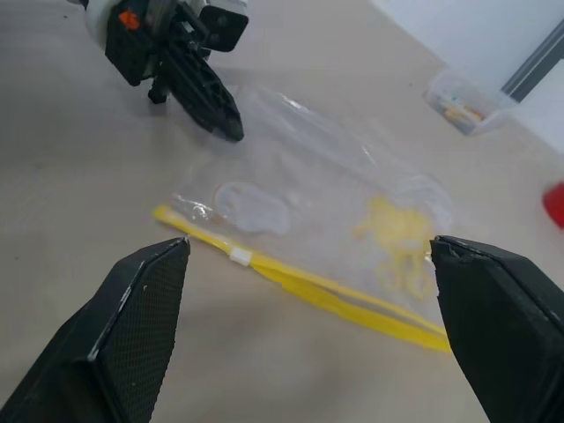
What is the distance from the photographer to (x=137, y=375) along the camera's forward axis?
0.066m

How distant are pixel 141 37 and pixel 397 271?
23.8cm

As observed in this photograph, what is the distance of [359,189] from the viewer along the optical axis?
11.90 inches

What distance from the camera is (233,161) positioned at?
0.268 m

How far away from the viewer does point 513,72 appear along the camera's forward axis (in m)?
0.755

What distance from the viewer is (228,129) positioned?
0.259 meters

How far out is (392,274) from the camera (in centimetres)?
25.0

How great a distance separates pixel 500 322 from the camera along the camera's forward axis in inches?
2.60

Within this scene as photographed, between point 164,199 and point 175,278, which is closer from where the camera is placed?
point 175,278

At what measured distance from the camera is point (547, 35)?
2.315 feet

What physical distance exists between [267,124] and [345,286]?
162 mm

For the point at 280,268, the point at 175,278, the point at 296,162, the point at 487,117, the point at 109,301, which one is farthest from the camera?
the point at 487,117

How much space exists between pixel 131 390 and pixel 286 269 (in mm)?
161

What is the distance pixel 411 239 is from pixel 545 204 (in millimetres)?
263

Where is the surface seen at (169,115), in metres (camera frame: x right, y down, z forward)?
(-0.087, -0.076, 0.275)

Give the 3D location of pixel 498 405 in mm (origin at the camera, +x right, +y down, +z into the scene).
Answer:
(43, 38, 67)

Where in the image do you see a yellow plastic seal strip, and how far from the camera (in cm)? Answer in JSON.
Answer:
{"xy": [300, 281], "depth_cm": 22.0}

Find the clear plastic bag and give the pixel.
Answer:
(326,189)

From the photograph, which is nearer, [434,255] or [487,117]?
[434,255]
